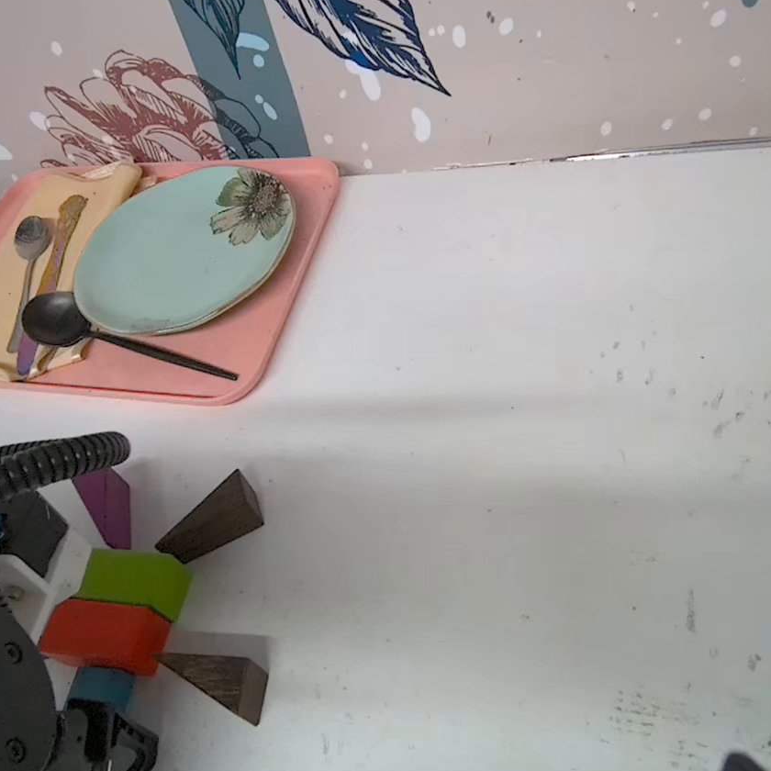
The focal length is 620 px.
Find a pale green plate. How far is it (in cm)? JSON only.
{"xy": [184, 250], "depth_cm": 54.7}
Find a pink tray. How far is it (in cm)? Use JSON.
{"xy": [234, 341], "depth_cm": 48.2}
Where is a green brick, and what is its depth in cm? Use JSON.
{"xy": [148, 579], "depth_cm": 35.4}
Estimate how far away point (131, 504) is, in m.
0.42
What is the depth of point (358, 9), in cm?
50.5
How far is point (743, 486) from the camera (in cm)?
34.8
